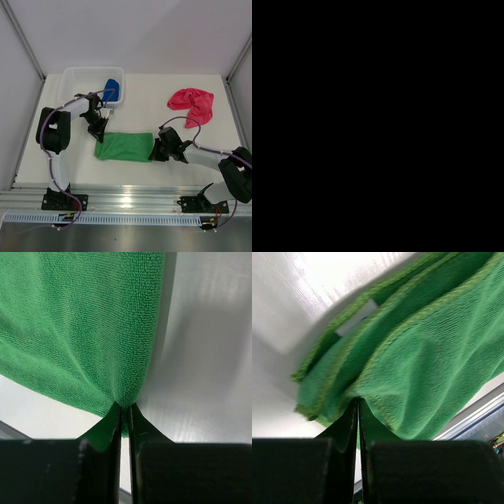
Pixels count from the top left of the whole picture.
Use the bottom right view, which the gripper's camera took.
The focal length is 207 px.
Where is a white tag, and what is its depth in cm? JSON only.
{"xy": [356, 317], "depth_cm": 11.4}
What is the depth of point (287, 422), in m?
0.145
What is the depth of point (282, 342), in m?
0.100
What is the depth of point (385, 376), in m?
0.135
